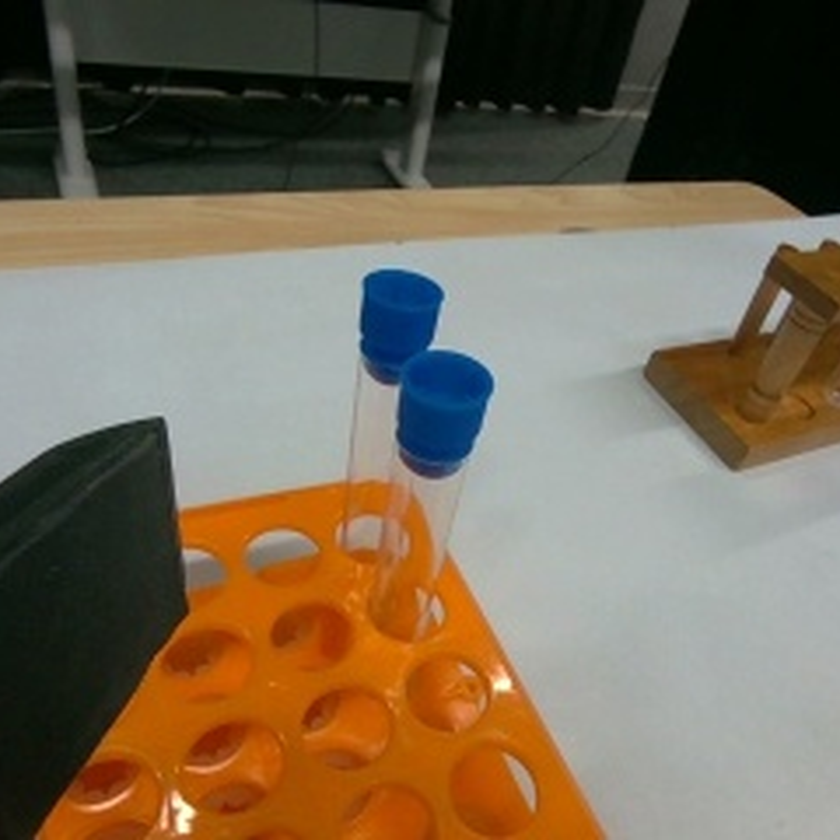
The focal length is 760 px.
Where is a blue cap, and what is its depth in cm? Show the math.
Pixel: (400, 292)
Edge pixels: (362, 325), (435, 325)
Size in the image = 435 - 362 = 73 px
True size ≈ 1.5 cm
Depth = focal length · true size / size in the image = 760 · 1.5 / 73 = 15.6 cm
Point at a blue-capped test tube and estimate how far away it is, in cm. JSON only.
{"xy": [446, 379], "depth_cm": 13.7}
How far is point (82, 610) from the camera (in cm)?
6.8
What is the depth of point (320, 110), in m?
2.149
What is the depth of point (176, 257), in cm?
38.5
